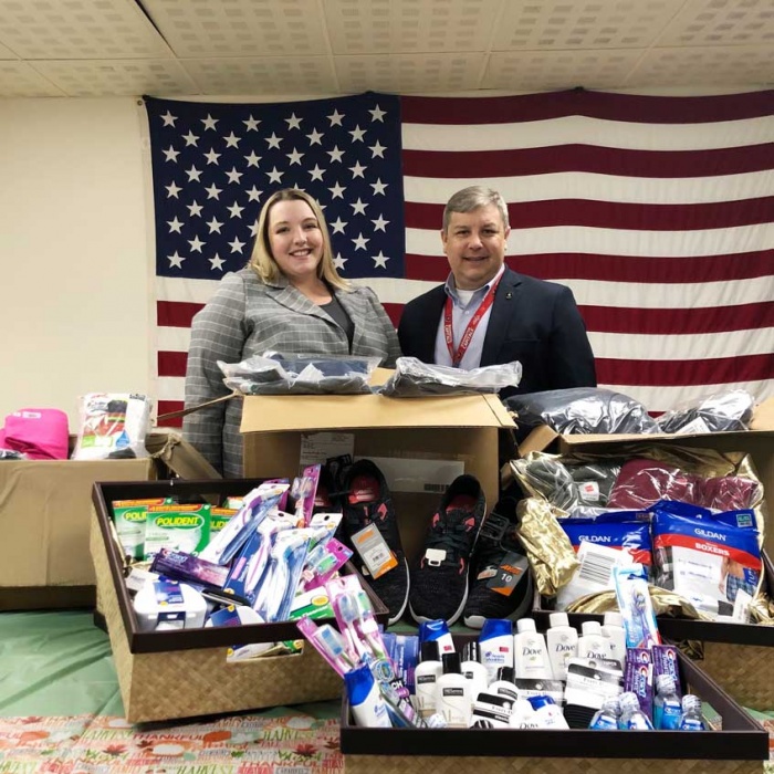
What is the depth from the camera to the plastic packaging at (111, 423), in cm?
152.1
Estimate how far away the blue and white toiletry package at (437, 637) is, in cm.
90.4
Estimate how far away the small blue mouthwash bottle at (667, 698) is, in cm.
78.9
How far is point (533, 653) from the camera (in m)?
0.886
